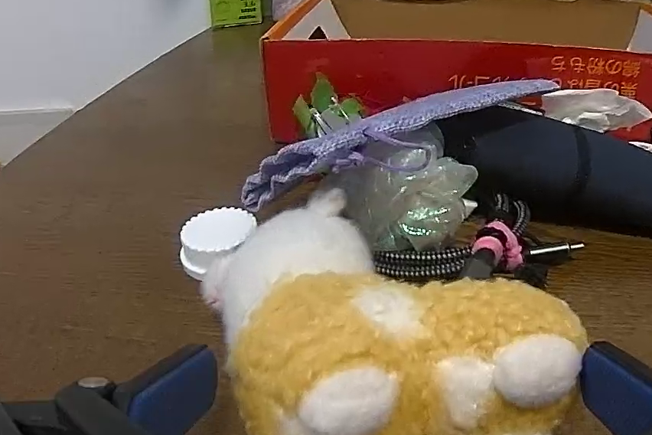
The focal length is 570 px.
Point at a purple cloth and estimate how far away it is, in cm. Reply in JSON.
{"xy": [337, 152], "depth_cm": 20.3}
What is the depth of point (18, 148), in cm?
100.0
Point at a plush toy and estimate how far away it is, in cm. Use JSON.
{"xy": [359, 376], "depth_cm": 12.5}
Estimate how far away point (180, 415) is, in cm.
11.7
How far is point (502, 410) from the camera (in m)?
0.134
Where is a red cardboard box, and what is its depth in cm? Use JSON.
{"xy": [385, 47], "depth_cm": 33.8}
